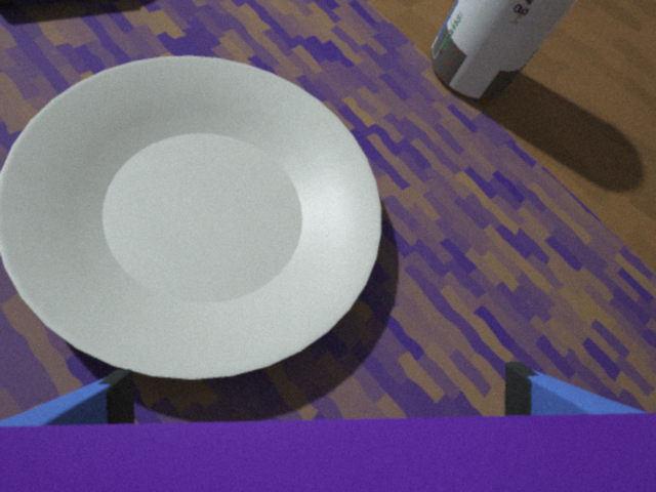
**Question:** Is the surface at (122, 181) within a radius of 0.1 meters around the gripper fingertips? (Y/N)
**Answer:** N

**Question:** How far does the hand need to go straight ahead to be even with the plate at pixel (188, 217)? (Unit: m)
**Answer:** 0.115

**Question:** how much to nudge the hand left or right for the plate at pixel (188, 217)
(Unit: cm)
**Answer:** left: 7.0

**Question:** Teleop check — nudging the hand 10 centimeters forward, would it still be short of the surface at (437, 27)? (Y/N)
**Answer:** Y

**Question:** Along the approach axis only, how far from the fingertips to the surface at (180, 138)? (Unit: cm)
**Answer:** 13.9

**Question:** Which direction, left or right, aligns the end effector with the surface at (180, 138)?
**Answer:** left

